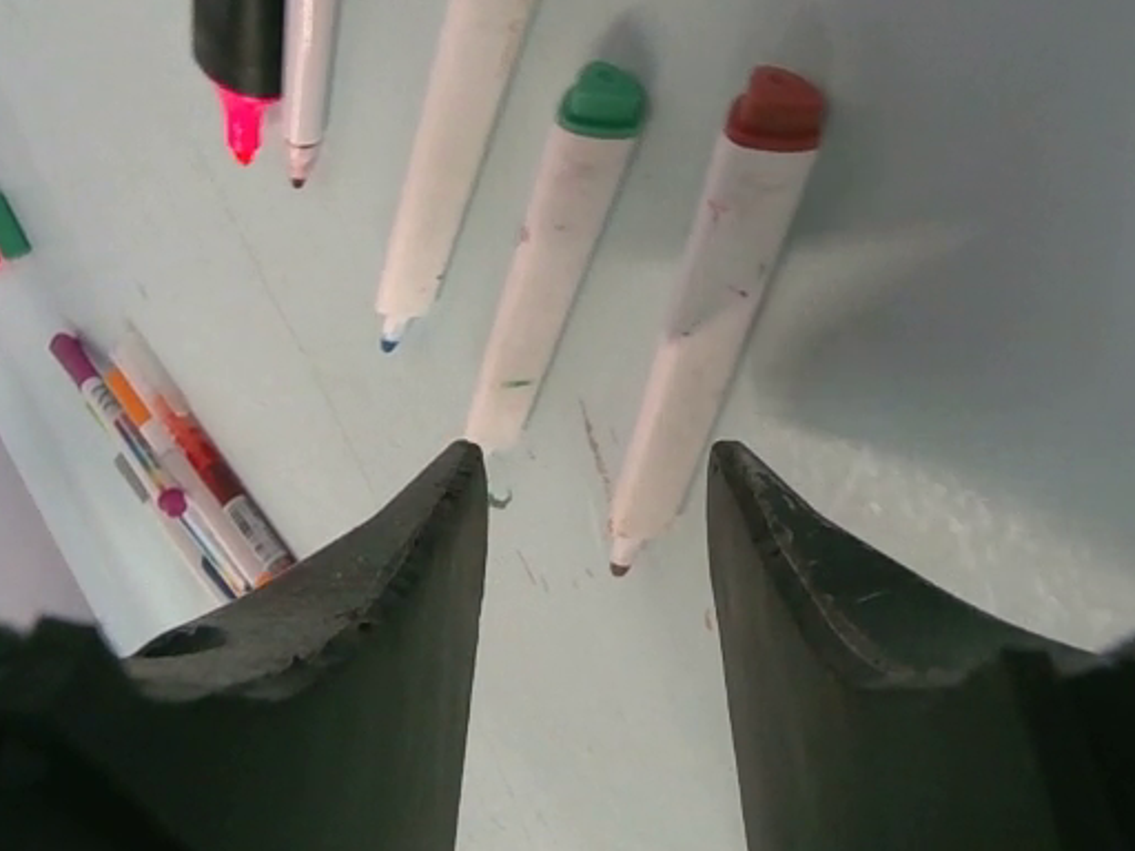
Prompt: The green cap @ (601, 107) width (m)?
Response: Approx. 0.012 metres.

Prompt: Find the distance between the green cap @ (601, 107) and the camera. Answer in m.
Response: Approx. 0.142 metres.

